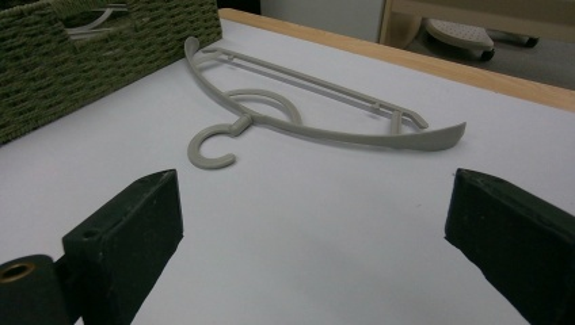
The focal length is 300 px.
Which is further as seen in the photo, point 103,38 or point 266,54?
point 266,54

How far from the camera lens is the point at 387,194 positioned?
0.260 meters

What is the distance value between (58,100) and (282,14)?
1439mm

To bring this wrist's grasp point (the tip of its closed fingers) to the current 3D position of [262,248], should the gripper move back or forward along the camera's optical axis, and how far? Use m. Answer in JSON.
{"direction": "forward", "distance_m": 0.117}

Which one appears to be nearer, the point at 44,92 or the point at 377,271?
the point at 377,271

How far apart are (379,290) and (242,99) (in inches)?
10.70

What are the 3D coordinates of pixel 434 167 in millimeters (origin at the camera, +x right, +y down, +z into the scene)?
(140, 5, 279)

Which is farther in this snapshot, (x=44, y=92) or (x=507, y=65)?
(x=507, y=65)

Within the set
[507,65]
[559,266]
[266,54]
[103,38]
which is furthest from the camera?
[507,65]

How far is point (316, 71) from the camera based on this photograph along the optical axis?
16.49 inches

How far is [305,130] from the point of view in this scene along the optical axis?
0.316 metres

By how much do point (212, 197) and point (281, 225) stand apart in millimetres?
71

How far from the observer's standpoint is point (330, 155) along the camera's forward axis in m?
0.298

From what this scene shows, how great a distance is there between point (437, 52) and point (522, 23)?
21.49 inches

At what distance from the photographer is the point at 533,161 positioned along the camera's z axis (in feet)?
0.909

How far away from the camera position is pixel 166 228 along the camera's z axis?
0.267ft

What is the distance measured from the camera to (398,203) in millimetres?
252

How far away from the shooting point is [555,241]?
63mm

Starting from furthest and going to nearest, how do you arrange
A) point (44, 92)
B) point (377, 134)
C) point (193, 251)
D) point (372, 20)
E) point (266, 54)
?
1. point (372, 20)
2. point (266, 54)
3. point (44, 92)
4. point (377, 134)
5. point (193, 251)

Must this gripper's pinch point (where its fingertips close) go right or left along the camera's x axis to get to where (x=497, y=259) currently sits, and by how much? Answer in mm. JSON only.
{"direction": "right", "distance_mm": 46}

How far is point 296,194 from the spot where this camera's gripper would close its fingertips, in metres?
0.155

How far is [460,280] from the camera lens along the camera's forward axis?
0.665 feet

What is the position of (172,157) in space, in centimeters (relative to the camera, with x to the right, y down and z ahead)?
(-11.9, -0.5, 30.8)

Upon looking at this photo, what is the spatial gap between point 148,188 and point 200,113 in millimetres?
302

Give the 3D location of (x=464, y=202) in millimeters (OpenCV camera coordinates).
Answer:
(52, 12, 86)

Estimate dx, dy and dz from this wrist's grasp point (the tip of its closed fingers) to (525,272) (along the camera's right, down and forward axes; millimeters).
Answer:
(48, 20, -43)
